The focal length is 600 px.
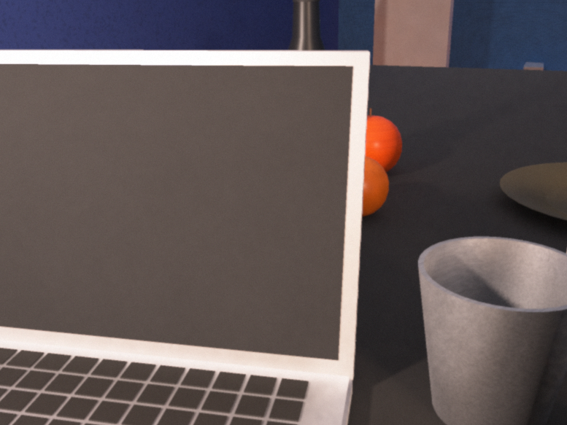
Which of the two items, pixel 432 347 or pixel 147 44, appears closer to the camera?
pixel 432 347

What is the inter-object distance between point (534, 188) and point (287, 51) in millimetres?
443

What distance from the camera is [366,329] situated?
42.7 cm

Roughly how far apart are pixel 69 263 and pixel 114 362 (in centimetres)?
7.0

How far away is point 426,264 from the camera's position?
33.5cm

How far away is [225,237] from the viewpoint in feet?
1.20

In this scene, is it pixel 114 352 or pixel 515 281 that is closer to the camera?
pixel 515 281

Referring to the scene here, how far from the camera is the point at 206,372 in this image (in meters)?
0.36

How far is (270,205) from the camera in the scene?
360mm

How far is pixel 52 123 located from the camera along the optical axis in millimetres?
385

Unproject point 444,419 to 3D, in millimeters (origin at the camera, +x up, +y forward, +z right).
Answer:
(-115, 334, 89)

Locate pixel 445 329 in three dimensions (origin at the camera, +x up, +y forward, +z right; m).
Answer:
(-0.059, 0.304, 0.082)

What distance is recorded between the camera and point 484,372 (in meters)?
0.30

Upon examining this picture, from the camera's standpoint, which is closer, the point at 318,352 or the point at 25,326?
the point at 318,352

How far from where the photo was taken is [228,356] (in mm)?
370

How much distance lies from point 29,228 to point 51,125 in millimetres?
69

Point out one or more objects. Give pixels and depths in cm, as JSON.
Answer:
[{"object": "cup", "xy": [497, 344], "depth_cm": 28.7}]

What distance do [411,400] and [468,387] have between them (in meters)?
0.05
